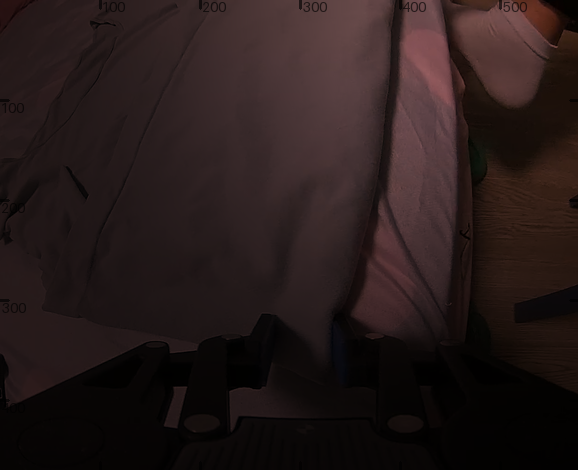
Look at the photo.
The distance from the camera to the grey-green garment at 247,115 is 20 centimeters.
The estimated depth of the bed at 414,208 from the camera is 17 centimeters.
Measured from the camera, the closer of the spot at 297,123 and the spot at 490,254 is the spot at 297,123.
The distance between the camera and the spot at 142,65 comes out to 26 centimeters.
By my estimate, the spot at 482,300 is 60 centimeters from the camera.
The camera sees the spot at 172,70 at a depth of 24 centimeters.
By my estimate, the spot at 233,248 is 18 centimeters from the camera.
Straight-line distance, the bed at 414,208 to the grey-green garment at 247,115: 11 centimeters.
